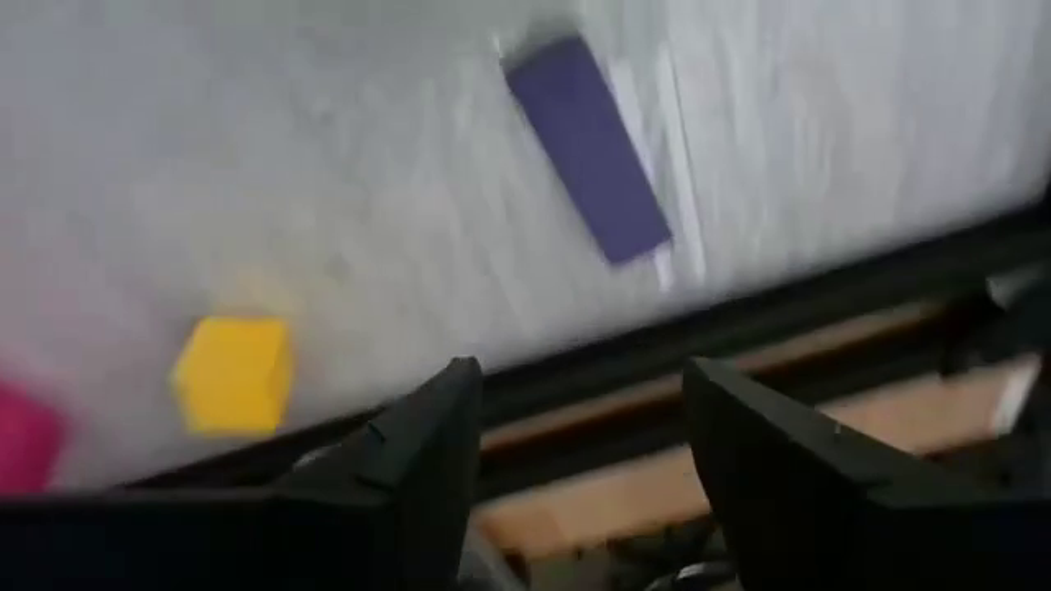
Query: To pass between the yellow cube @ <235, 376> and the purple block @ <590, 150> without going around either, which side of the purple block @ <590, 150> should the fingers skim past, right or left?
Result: left
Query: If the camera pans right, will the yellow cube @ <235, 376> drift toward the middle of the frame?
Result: no
